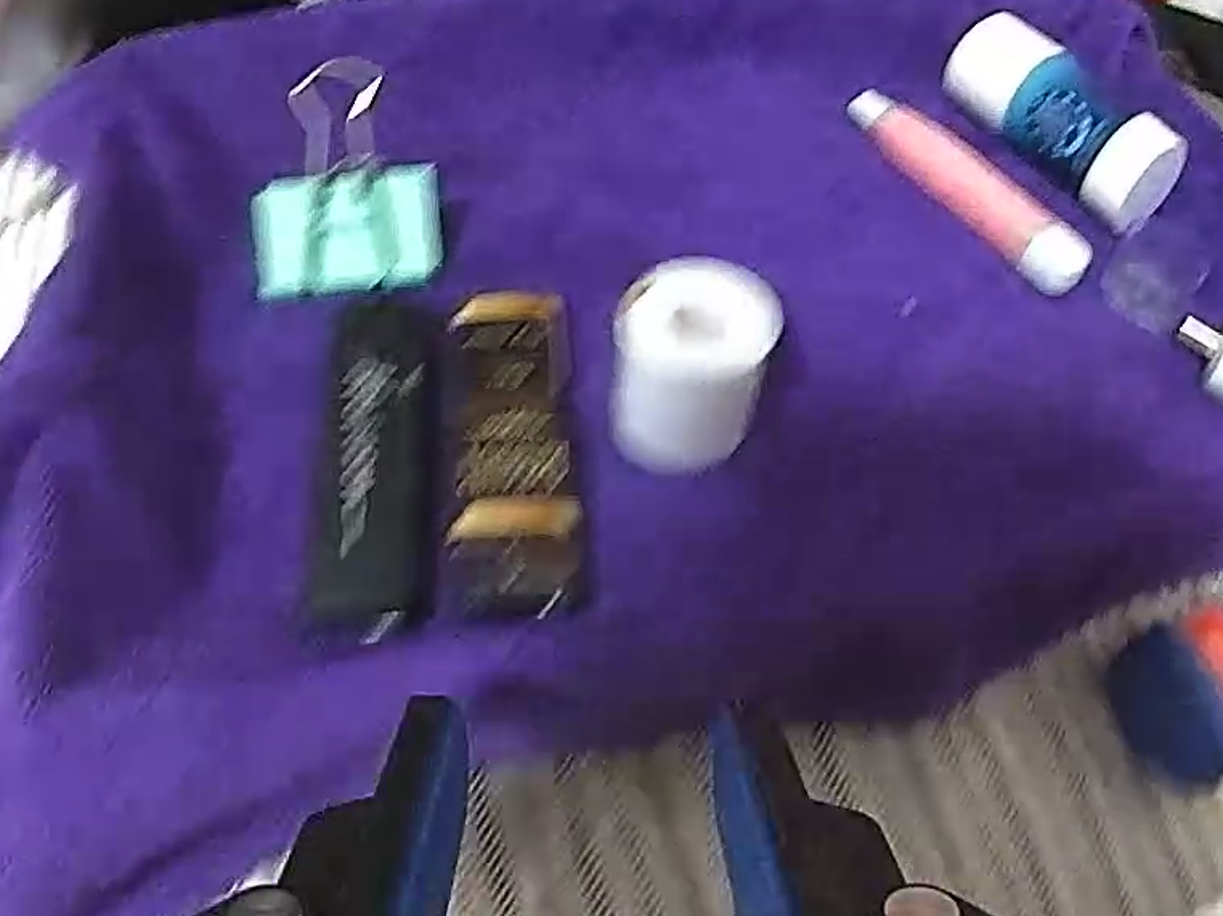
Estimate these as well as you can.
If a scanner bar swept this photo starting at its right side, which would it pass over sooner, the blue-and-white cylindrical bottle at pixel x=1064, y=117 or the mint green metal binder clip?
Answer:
the blue-and-white cylindrical bottle
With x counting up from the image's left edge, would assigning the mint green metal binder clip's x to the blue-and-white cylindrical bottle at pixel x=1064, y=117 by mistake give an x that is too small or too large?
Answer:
too small
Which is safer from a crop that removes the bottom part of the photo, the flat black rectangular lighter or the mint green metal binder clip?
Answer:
the mint green metal binder clip
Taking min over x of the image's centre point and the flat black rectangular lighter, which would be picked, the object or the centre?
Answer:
the object
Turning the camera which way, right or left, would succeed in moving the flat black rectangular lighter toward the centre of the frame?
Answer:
left
